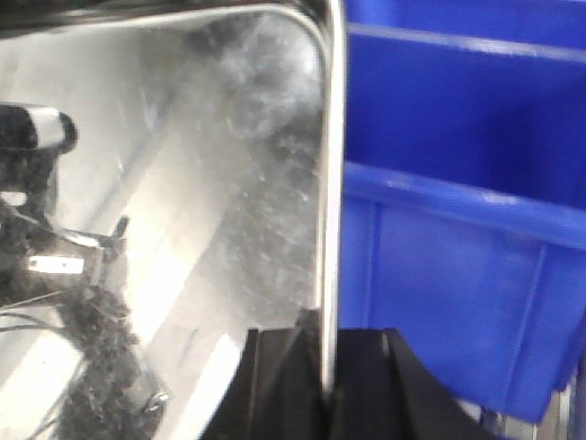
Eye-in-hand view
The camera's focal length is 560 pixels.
<question>What depth does the camera see the spot at (278, 128) at? Answer in a sentence.</question>
<answer>The distance from the camera to the spot at (278, 128) is 6.9 inches.</answer>
<question>Answer this for the image: the spot at (237, 3) closer to the camera than the spot at (567, 146)? Reply YES or NO.</question>
<answer>YES</answer>
<question>From this vantage point, how far off is the spot at (133, 349)? Answer in a sentence.</question>
<answer>The camera sees the spot at (133, 349) at a depth of 7.1 inches.</answer>
<question>How far is the spot at (237, 3) from the spot at (526, 154)? Answer in a sentence.</question>
<answer>The direct distance between the spot at (237, 3) and the spot at (526, 154) works out to 19.3 inches.</answer>
<question>I need the actual distance from the spot at (133, 349) to the spot at (567, 146), not the on-screen one. Answer in a sentence.</question>
<answer>Going straight from the spot at (133, 349) to the spot at (567, 146) covers 19.5 inches.</answer>
<question>Tell me: the spot at (90, 59) or the spot at (418, 212), which is nearer the camera? Answer in a sentence.</question>
<answer>The spot at (90, 59) and the spot at (418, 212) differ in depth, and the closer of them is the spot at (90, 59).</answer>
<question>Given 10 inches, is the spot at (526, 154) nearer the camera than that? Reply YES or NO.</question>
<answer>NO</answer>
